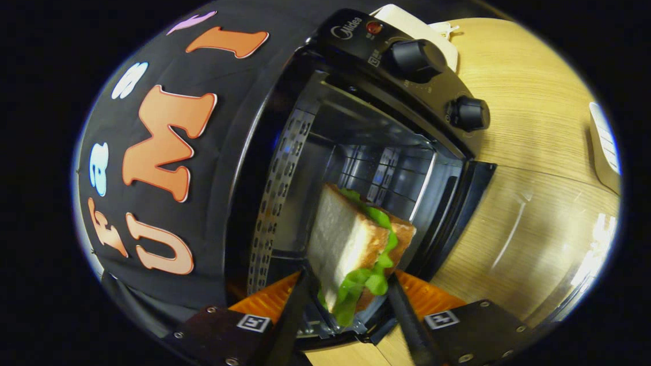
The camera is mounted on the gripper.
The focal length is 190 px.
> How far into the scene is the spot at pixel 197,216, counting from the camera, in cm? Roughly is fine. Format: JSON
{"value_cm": 47}
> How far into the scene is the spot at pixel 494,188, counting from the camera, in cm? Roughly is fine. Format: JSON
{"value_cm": 12}
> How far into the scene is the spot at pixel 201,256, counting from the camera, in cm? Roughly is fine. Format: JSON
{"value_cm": 51}
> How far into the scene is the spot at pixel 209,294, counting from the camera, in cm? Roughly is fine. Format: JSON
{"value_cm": 56}
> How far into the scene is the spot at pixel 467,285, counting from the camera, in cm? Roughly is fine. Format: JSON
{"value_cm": 11}
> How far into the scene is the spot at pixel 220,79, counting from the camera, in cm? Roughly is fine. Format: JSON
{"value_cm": 38}
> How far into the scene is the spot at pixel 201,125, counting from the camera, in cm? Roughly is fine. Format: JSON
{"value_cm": 41}
